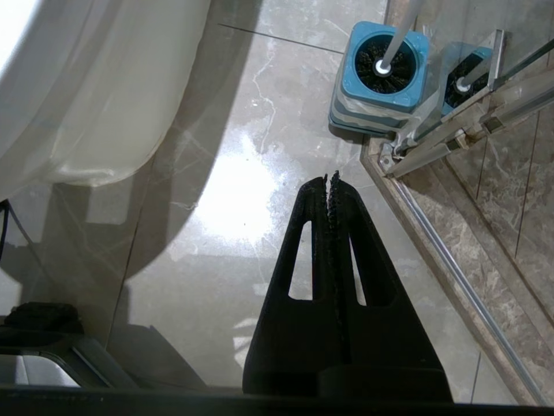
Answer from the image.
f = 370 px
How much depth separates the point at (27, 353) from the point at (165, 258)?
Roughly 23.0 cm.
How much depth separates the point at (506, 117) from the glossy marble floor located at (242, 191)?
Roughly 34.9 cm.
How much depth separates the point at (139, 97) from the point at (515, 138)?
Roughly 8.3 cm.
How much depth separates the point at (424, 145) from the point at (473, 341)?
Roughly 15.7 cm.
